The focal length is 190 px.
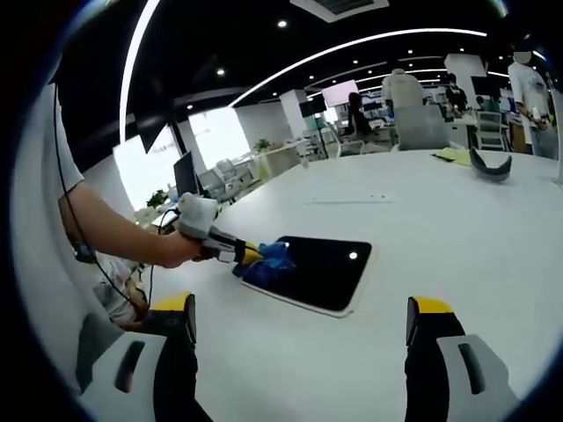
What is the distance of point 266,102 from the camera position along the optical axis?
556.1 centimetres

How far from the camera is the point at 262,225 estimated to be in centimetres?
56.7

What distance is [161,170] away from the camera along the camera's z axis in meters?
3.443

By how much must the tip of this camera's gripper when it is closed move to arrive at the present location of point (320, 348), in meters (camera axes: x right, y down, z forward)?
(0.022, 0.108, 0.056)

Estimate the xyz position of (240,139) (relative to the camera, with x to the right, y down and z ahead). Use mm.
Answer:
(-1613, -2328, 5145)

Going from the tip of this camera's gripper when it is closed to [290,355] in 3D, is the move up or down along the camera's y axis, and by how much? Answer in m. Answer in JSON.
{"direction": "down", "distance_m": 0.121}

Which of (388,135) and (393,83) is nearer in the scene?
(393,83)

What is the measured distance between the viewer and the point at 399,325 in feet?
0.555

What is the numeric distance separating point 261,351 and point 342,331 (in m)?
0.112

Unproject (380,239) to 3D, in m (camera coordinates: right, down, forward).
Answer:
(0.167, 0.046, 0.327)

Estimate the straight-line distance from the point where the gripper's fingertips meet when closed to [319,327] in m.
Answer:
0.129

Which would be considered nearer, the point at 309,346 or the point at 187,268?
the point at 309,346

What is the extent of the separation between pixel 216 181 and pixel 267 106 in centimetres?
393.3

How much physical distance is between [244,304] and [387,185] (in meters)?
0.511

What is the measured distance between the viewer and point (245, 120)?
5121mm

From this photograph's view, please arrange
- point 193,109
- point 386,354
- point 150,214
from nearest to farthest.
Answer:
point 386,354
point 150,214
point 193,109

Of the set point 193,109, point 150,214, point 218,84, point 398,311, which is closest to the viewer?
point 398,311

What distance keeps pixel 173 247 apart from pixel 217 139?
522.2 centimetres

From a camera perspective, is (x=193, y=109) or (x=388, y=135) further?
(x=193, y=109)

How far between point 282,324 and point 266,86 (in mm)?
5991

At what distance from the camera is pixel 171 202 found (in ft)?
7.368

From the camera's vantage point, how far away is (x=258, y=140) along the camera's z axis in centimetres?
545.4

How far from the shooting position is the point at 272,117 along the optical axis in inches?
226.52

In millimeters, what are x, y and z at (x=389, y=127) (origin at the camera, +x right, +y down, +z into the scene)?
(1319, -1224, 2098)

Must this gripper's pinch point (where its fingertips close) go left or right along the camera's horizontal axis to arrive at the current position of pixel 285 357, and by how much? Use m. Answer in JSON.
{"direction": "left", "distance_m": 0.022}

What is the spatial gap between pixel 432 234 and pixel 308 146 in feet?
16.529

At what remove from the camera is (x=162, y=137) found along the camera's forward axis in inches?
131.68
